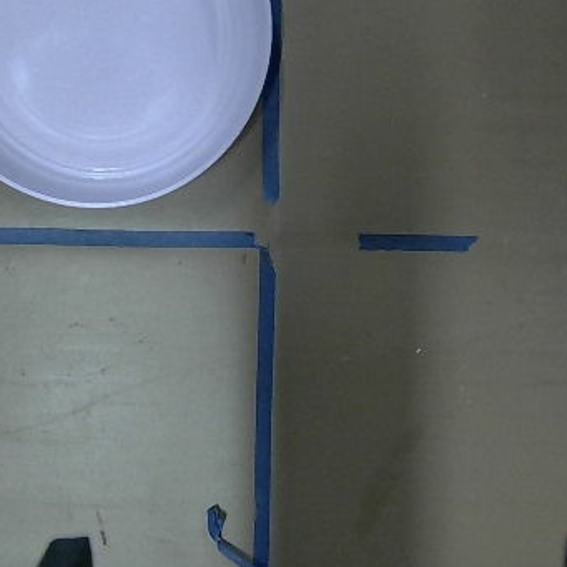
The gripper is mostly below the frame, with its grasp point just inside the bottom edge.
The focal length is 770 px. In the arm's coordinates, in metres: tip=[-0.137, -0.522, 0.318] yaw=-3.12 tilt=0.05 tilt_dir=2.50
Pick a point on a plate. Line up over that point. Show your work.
Plate: pixel (93, 24)
Where the gripper would land: (275, 290)
Gap right in the picture ≈ -0.105 m
Gap up in the picture ≈ 0.160 m
Picture right, in the arm's axes = (cos(yaw), sin(yaw)) = (cos(-3.12), sin(-3.12)) = (-1.000, -0.022)
Picture up, in the arm's axes = (-sin(yaw), cos(yaw)) = (0.022, -1.000)
Move = gap right * picture right + gap up * picture up = -0.105 * (-1.000, -0.022) + 0.160 * (0.022, -1.000) = (0.109, -0.158) m
Goal = tip + move = (-0.137, -0.522) + (0.109, -0.158) = (-0.028, -0.680) m
Length of the move = sqrt(0.109^2 + (-0.158)^2) = 0.192 m
Lined up to begin with (within 0.02 m)? 0.192 >= 0.02, so no
